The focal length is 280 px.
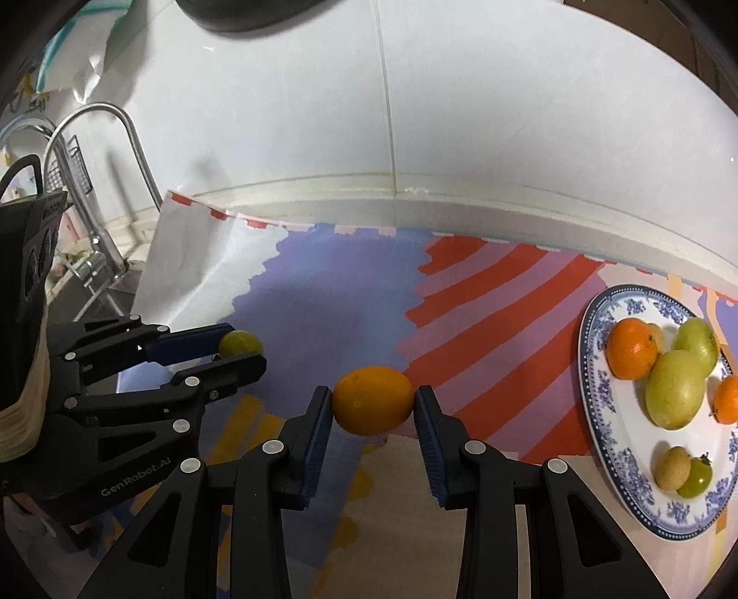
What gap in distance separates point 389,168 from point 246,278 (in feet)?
0.557

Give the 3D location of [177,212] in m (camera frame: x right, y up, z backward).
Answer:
(-0.199, 0.107, -0.226)

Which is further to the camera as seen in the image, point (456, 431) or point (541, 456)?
point (541, 456)

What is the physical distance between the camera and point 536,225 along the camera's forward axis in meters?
0.214

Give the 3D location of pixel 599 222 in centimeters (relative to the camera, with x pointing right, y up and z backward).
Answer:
(21.0, 8.8, -19.1)

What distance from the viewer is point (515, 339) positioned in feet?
0.568

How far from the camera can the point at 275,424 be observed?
5.91 inches

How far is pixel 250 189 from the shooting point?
288 mm

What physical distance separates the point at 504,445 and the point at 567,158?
22.8 cm

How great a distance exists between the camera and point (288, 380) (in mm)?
171

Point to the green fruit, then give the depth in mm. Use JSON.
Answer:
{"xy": [240, 343], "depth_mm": 149}

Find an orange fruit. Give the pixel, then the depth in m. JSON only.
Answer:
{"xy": [373, 399], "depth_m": 0.107}

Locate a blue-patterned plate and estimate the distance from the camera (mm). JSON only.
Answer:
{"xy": [599, 415], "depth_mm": 114}

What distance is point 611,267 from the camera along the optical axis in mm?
198

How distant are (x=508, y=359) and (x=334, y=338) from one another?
11.5 centimetres

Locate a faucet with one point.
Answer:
(137, 145)

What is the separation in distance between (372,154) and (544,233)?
172mm

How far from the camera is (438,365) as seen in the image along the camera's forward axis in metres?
0.168

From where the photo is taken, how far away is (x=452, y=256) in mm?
237

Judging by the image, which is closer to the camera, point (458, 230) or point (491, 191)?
point (491, 191)

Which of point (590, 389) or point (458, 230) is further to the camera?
point (458, 230)
